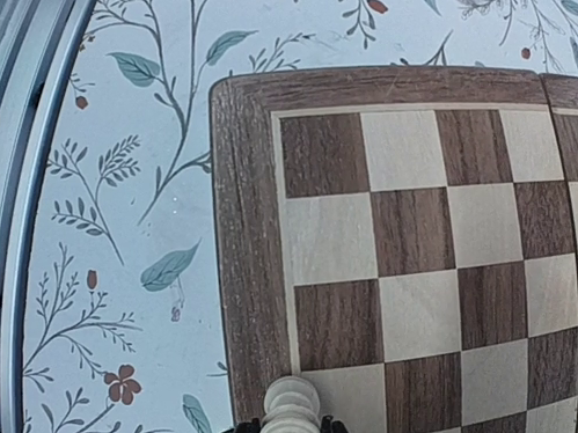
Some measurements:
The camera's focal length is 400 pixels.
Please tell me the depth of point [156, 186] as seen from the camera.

16.6 centimeters

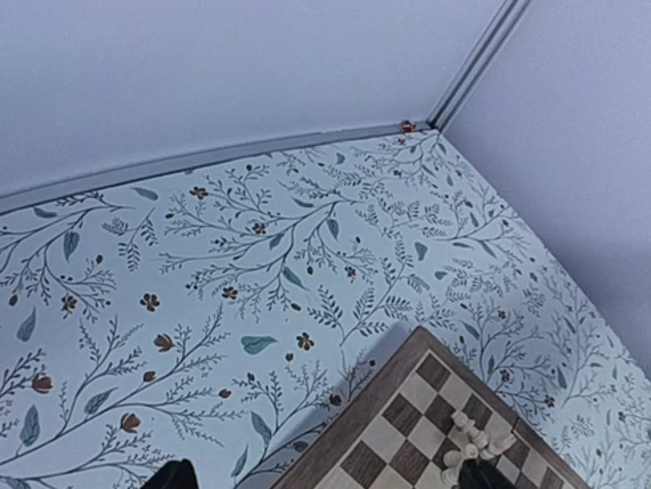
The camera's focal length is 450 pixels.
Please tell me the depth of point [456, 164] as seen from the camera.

74.1 centimeters

